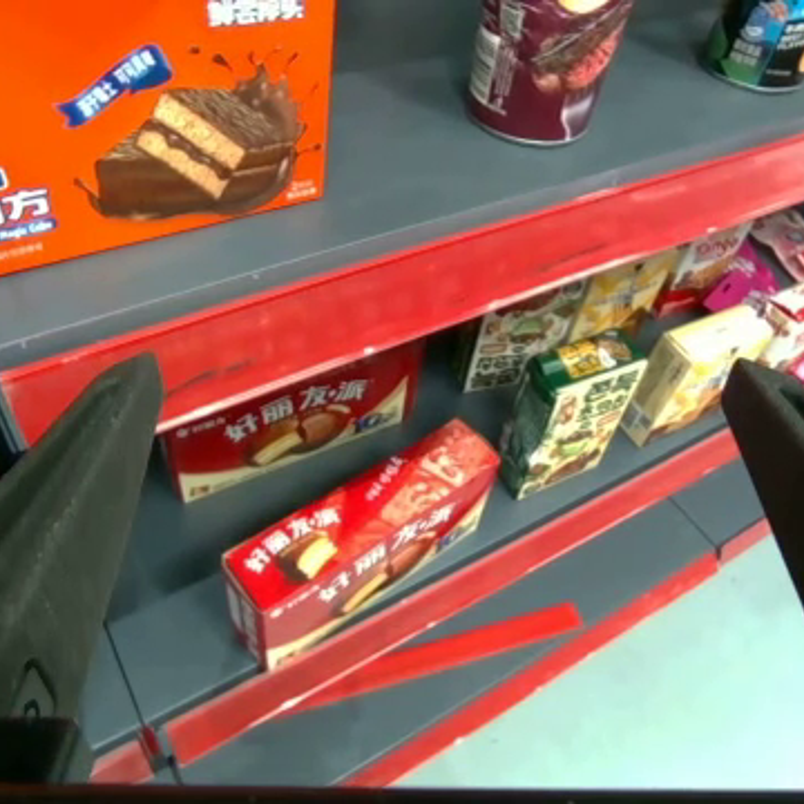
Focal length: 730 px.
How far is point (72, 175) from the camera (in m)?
0.252
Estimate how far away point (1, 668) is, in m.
0.072
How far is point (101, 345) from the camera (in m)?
0.256
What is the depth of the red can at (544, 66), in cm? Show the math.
Real size ≈ 6.0 cm
Edge pixels: (476, 56), (602, 75)
Apparent size = √((602 - 476)² + (75 - 56)²) = 127 px
Distance = focal length × real size / apparent size = 730 × 6.0 / 127 = 34.5 cm
